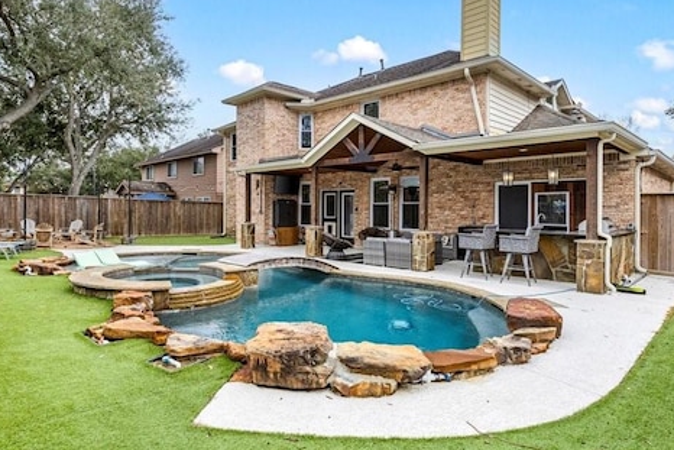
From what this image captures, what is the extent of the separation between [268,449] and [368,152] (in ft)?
31.9

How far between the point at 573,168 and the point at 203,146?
22.6 metres

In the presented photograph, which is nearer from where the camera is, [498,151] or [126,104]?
[498,151]

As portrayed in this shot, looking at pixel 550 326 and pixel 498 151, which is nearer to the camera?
pixel 550 326

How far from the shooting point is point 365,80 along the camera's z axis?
59.3 feet

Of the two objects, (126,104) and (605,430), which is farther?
(126,104)

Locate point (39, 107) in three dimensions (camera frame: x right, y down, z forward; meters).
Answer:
(-16.09, -6.34, 22.48)

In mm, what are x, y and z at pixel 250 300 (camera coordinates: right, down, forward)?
(-1771, 1525, 8881)

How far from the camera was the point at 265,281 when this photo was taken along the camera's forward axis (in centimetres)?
1085

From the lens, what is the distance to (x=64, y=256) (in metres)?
11.7

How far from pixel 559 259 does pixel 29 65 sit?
1935 cm

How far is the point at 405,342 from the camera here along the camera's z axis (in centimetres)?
627

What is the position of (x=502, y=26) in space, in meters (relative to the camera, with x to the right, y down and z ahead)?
(5.00, -6.05, 13.69)

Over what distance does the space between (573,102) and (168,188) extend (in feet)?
79.5

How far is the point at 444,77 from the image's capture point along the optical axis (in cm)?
1353

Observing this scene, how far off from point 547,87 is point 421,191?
22.4 ft

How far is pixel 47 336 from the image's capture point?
5065 mm

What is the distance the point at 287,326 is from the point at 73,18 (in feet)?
56.2

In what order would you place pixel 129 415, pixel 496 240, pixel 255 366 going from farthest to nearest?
pixel 496 240
pixel 255 366
pixel 129 415

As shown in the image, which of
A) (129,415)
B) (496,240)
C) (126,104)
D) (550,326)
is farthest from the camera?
(126,104)

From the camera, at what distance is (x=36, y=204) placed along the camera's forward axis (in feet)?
62.7

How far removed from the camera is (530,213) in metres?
12.4

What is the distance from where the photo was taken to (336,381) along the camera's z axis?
3858mm
